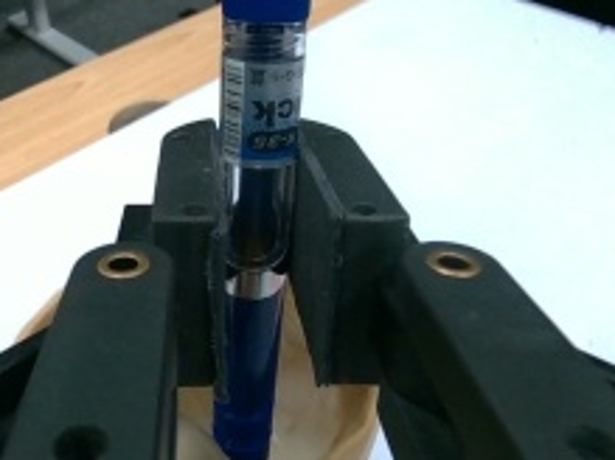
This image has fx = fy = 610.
- Okay, how far behind the blue pen at (x=262, y=88) does pixel (x=577, y=175) sit, in cm? Return JSON.
- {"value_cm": 21.9}
- Camera-to-pixel (x=91, y=23) range, in cm? Return JSON.
- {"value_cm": 172.1}
- Tell me how far into the scene pixel (x=321, y=40) sits, measured from the camera. Report lengths in cm. Return JSON.
- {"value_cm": 37.5}
